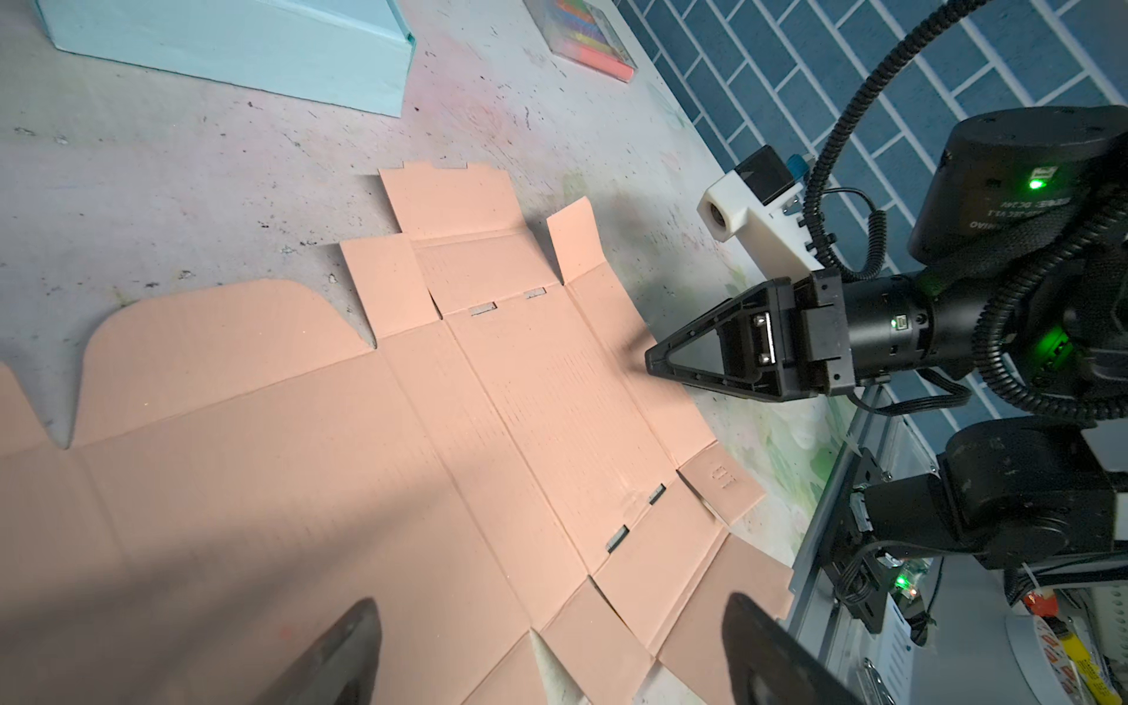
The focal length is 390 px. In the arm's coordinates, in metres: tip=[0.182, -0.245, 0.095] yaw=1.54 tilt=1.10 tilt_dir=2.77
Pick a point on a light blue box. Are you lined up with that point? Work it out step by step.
Light blue box: pixel (319, 50)
Spot straight below the gripper: (425, 624)
Error right in the image ~ -0.104 m
Error up in the image ~ 0.249 m
Image right, in the arm's axes = (cos(yaw), sin(yaw)) = (cos(1.54), sin(1.54)) = (0.031, 1.000)
Image up, in the arm's axes = (-sin(yaw), cos(yaw)) = (-1.000, 0.031)
Move = error right * image right + error up * image up = -0.104 * (0.031, 1.000) + 0.249 * (-1.000, 0.031) = (-0.252, -0.096) m
Goal = tip + move = (0.182, -0.245) + (-0.252, -0.096) = (-0.070, -0.341) m
Length of the move = sqrt((-0.252)**2 + (-0.096)**2) = 0.270 m
Lined up (within 0.02 m)? 0.270 >= 0.02, so no
